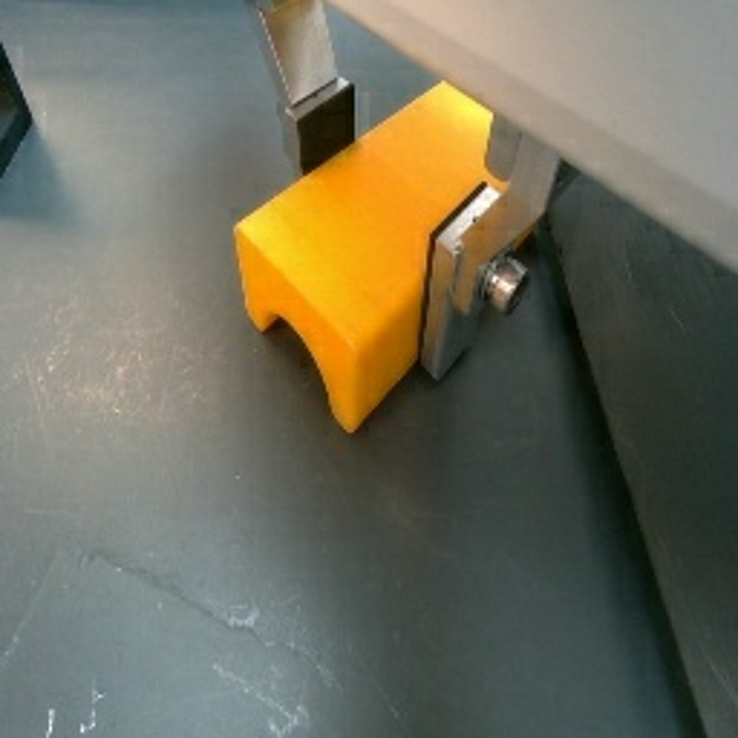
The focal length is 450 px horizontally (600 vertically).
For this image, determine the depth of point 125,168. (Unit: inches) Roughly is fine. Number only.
7
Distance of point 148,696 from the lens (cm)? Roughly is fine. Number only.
10
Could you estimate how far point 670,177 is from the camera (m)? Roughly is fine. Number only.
0.06
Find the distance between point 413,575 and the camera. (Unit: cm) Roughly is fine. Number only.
11
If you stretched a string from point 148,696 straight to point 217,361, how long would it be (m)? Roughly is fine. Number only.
0.07
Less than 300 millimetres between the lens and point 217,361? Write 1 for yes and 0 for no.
1
